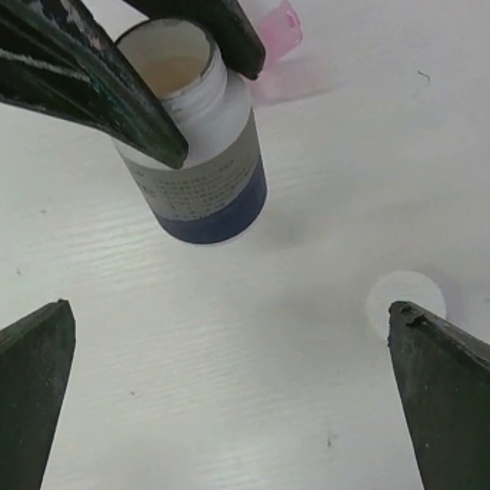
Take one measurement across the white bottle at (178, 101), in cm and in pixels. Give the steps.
Real span ≈ 8.4 cm
Endpoints: (165, 19), (203, 243)
Span in the image = √((203 - 165)² + (243 - 19)²) = 227 px
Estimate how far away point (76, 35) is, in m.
0.137
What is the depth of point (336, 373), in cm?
28.7
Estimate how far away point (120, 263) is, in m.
0.326
